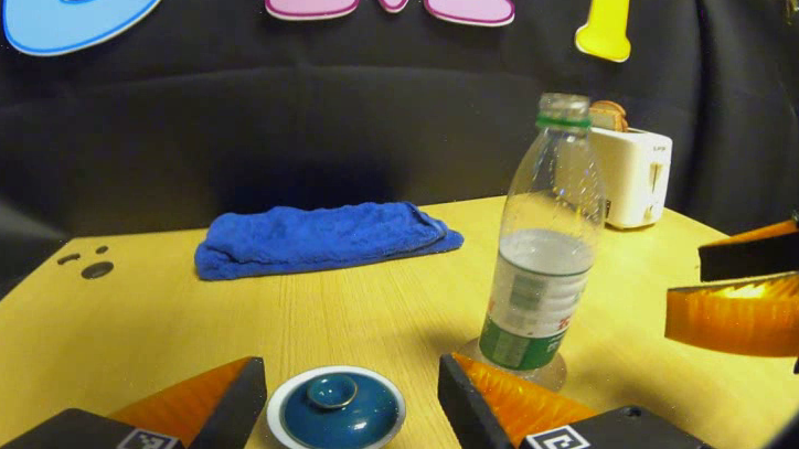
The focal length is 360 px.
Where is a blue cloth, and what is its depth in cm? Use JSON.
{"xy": [284, 241], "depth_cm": 48.7}
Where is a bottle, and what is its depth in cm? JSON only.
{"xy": [554, 207], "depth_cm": 16.3}
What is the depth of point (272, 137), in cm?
49.4
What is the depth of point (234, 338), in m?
0.306
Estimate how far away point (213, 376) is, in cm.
12.0
